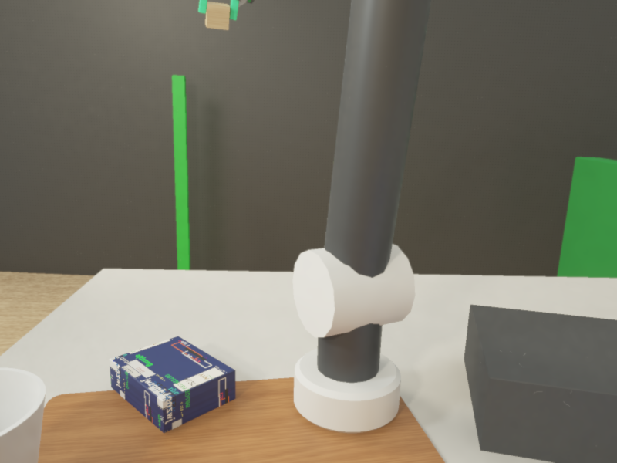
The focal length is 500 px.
- The box @ (172, 382) — depth in inches? Round it. Say it as you would aloud.
- Sixteen inches
- As seen in the photo, which lies farther from the camera: the surface at (335, 353) or the surface at (79, 359)?
- The surface at (79, 359)
- Of the surface at (479, 357) and the cube @ (217, 15), which sits deeper in the scene?
- The cube @ (217, 15)
- In the actual world, the box @ (172, 382) is how far from the cube @ (217, 15) in inches? Round it. Say it as you would aloud.
- Eighteen inches
- Please determine how far apart the surface at (152, 419) and the surface at (62, 330) are. Report lengths in inches. Round it. Say it as you would aloud.
- Nine inches
- Is the surface at (163, 371) farther from the camera than the surface at (62, 330)?
- Nope
